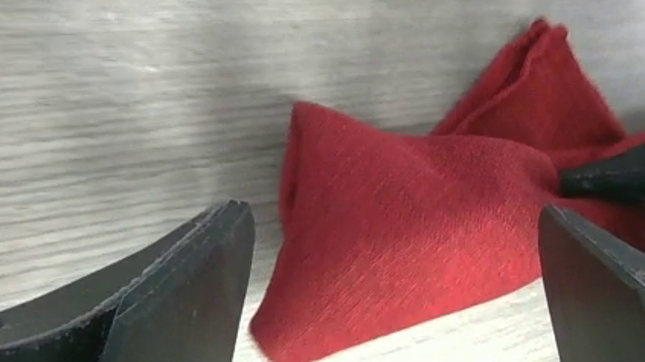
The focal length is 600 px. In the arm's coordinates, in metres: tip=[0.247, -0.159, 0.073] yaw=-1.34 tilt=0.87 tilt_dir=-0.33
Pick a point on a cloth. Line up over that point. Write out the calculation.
Cloth: pixel (409, 231)
Spot straight below the gripper: (355, 201)
Error right in the image ≈ 0.013 m
Error up in the image ≈ -0.008 m
Image right, in the arm's axes = (cos(yaw), sin(yaw)) = (cos(-1.34), sin(-1.34)) = (0.229, -0.973)
Image up, in the arm's axes = (-sin(yaw), cos(yaw)) = (0.973, 0.229)
Move = error right · image right + error up · image up = 0.013 · (0.229, -0.973) + (-0.008) · (0.973, 0.229) = (-0.005, -0.014) m
Target = tip + move = (0.247, -0.159) + (-0.005, -0.014) = (0.242, -0.173) m
Length of the move = √((-0.005)² + (-0.014)²) = 0.015 m
Lined up already (within 0.02 m)? 0.015 < 0.02, so yes
